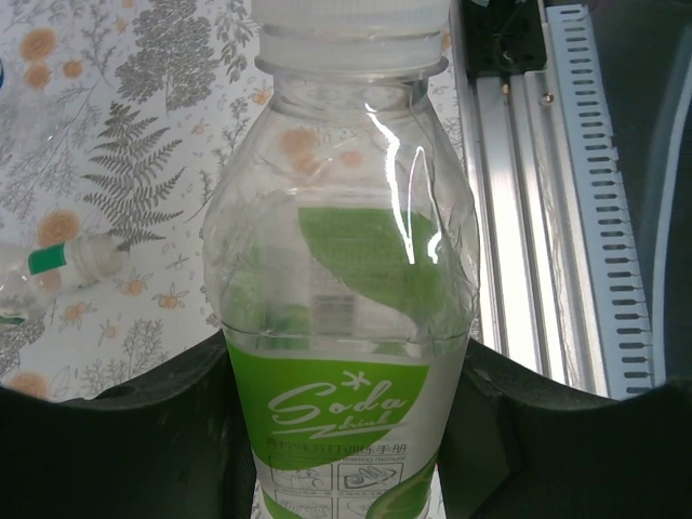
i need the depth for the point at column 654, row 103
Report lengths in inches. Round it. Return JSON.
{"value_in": 14}

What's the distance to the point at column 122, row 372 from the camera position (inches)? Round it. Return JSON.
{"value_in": 14}

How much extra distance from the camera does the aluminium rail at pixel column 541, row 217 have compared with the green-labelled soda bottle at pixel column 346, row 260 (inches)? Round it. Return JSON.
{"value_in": 11}

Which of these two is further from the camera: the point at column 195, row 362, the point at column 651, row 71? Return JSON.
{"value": "point at column 651, row 71"}

